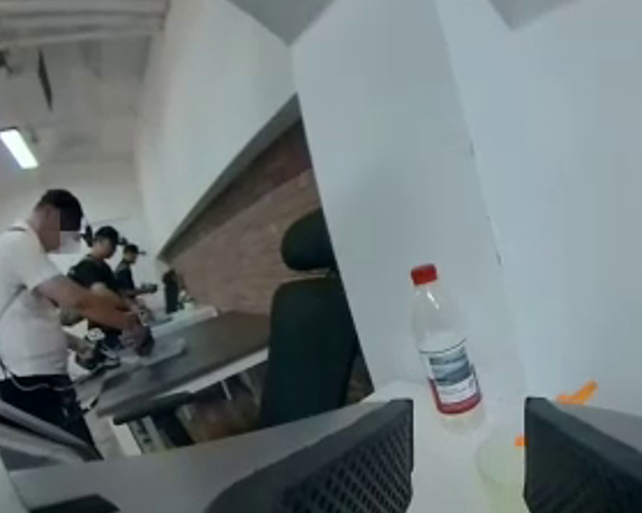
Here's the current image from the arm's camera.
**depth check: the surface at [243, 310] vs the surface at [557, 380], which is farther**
the surface at [243, 310]

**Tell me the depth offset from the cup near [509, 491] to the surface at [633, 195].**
12.8 cm

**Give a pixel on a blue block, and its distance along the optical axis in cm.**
I can't tell, because I don't see any blue block.

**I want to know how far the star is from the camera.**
I can't see the star here.

